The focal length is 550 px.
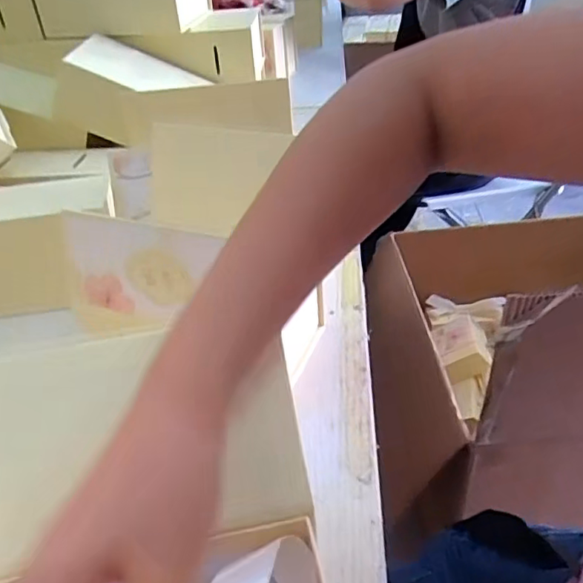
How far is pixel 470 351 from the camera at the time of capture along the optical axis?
107.2 centimetres

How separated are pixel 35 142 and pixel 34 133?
10mm

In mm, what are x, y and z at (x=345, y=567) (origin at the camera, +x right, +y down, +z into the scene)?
(29, 148, 306)

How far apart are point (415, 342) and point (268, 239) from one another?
491 millimetres

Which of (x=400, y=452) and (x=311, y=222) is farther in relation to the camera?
(x=400, y=452)

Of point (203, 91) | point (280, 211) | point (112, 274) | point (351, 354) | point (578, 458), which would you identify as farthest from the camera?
point (578, 458)

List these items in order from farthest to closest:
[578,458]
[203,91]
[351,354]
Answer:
[578,458]
[203,91]
[351,354]

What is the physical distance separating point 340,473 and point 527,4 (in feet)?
3.48

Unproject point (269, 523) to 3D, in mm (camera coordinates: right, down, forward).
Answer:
(-11, 111, 270)

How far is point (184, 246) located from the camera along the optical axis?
13.69 inches

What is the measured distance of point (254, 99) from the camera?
0.51 metres

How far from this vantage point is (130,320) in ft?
1.27

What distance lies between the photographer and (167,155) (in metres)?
0.45

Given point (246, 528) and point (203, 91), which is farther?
point (203, 91)

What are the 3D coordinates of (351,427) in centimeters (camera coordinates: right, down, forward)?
(4.0, 9.2, 38.0)

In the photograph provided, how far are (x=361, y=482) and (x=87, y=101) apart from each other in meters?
0.41

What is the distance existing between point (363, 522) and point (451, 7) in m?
0.94

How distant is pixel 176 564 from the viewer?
7.62 inches

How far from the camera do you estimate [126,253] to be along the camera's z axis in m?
0.37

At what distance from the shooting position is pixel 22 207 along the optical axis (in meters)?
0.45

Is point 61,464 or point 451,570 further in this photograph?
point 451,570

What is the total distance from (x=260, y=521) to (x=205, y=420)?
8.5cm

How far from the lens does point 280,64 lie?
0.95 m
